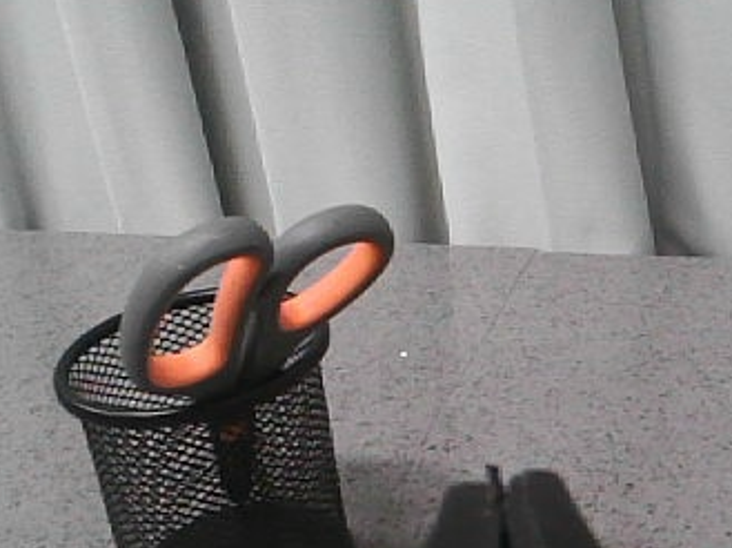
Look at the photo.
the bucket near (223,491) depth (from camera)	34.7 centimeters
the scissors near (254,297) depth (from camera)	30.4 centimeters
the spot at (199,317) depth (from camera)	40.7 centimeters
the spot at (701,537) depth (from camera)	39.0 centimeters
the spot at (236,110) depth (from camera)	72.7 centimeters
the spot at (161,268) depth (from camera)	28.0 centimeters
